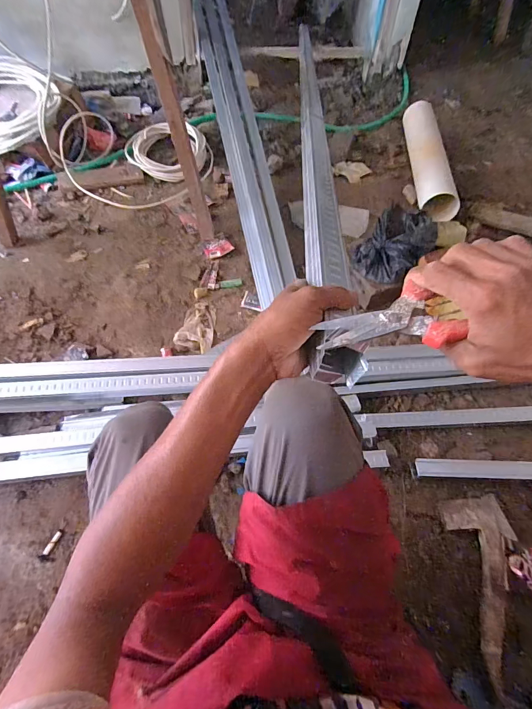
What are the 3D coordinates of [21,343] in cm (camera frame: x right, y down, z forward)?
(-64.0, -2.8, 93.9)

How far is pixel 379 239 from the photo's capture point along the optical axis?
1.005 m

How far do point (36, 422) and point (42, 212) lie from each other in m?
0.771

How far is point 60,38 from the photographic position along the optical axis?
1467 millimetres

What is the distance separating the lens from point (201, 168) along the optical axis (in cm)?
137.5

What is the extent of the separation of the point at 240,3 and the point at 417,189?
66.02 inches

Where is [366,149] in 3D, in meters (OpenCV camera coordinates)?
(0.409, -0.832, 1.479)

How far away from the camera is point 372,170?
1.399 m

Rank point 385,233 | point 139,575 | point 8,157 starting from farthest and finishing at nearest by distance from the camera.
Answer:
1. point 8,157
2. point 385,233
3. point 139,575

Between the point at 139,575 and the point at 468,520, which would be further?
the point at 468,520

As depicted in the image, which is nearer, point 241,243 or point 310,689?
point 310,689

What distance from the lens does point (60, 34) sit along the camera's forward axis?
145.4 cm

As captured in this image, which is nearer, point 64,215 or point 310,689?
point 310,689

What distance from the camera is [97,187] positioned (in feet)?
4.292

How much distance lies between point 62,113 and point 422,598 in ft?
5.631

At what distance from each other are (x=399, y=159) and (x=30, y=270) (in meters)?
1.363

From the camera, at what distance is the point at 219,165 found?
1443mm

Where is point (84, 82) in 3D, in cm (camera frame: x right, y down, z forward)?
(-78.6, -117.6, 157.5)

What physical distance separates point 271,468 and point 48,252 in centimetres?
108.2

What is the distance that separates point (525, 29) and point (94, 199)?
2243 millimetres

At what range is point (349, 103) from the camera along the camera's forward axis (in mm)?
1697

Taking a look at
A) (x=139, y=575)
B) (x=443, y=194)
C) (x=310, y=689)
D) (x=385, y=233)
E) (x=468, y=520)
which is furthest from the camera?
(x=443, y=194)

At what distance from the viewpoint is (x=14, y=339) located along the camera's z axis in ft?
3.114
